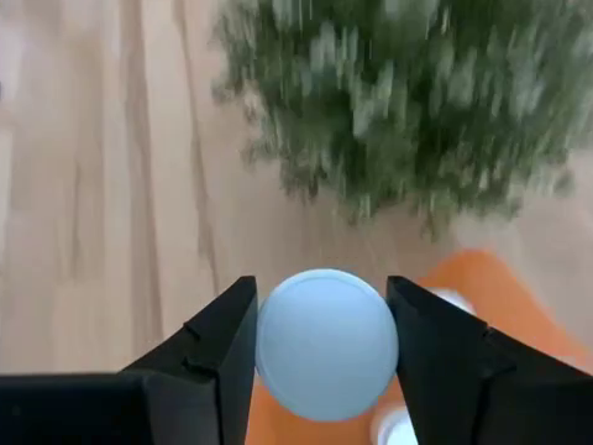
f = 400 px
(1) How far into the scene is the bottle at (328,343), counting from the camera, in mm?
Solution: The camera is 94 mm from the bottle at (328,343).
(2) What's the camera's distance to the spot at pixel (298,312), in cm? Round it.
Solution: 10 cm, roughly.
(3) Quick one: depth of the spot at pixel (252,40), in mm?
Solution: That's 189 mm.
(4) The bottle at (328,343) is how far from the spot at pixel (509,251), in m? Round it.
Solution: Somewhere around 0.26 m.
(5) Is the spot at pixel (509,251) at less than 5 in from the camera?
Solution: Nope
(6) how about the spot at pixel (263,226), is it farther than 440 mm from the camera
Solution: Nope
